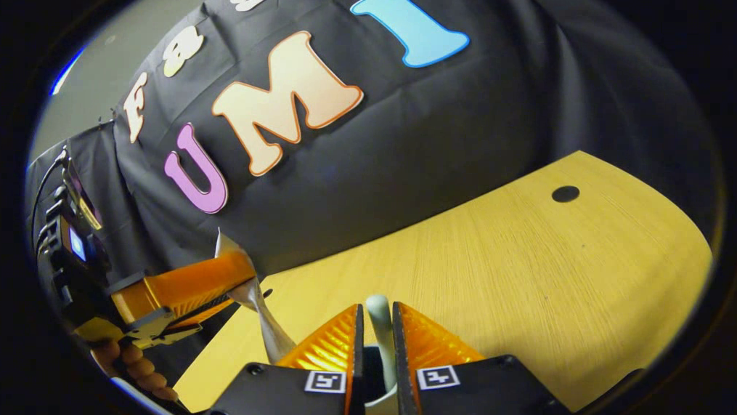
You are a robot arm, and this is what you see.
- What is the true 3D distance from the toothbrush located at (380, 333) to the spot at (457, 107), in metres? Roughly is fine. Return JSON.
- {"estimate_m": 0.47}
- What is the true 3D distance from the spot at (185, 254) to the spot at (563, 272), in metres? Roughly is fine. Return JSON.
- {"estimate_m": 1.16}
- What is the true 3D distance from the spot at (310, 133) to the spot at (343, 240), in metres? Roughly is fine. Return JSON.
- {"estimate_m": 0.32}
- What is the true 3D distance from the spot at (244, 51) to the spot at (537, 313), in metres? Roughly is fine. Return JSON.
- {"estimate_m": 0.87}
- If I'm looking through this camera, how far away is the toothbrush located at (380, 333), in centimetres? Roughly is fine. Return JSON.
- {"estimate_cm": 13}
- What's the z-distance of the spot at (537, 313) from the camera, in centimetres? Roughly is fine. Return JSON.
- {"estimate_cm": 17}
